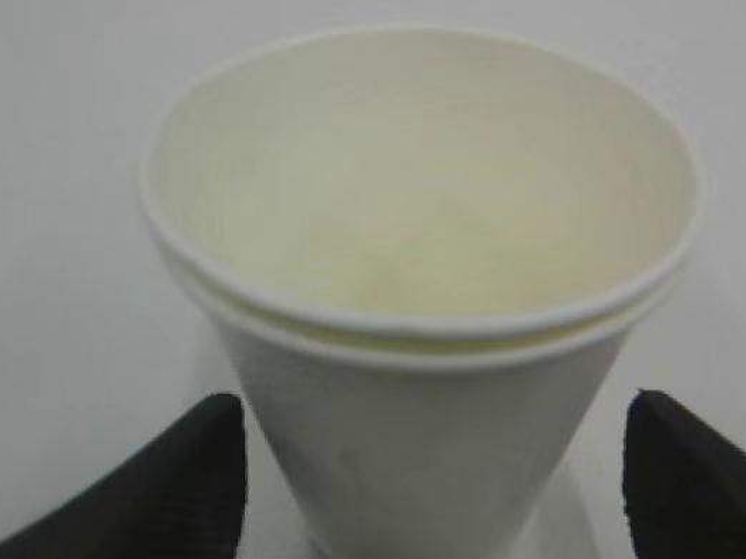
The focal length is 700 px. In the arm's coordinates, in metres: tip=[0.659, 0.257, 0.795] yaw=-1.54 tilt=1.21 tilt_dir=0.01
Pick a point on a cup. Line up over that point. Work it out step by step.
Cup: pixel (424, 226)
Spot straight below the gripper: (424, 552)
Offset right in the image ≈ -0.003 m
Offset up in the image ≈ 0.044 m
Image right, in the arm's axes = (cos(yaw), sin(yaw)) = (cos(-1.54), sin(-1.54)) = (0.031, -1.000)
Image up, in the arm's axes = (-sin(yaw), cos(yaw)) = (1.000, 0.031)
Move = offset right · image right + offset up · image up = -0.003 · (0.031, -1.000) + 0.044 · (1.000, 0.031) = (0.044, 0.004) m
Goal = tip + move = (0.659, 0.257) + (0.044, 0.004) = (0.703, 0.261) m
Length of the move = √(0.044² + 0.004²) = 0.044 m
Already lined up (within 0.02 m)? 0.044 ≥ 0.02, so no
